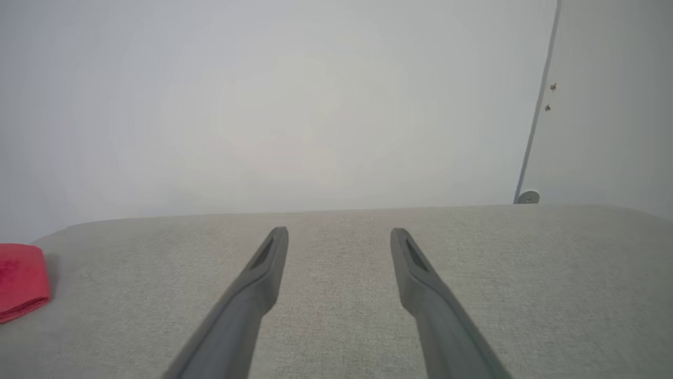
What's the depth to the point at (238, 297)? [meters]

0.074 meters

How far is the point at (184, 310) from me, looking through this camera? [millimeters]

259 millimeters

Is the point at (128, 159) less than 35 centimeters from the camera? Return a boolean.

False

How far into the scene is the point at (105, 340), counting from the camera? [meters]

0.240 meters

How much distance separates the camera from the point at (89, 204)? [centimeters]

68.7 centimeters

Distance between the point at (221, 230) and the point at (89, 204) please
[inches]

23.0 inches

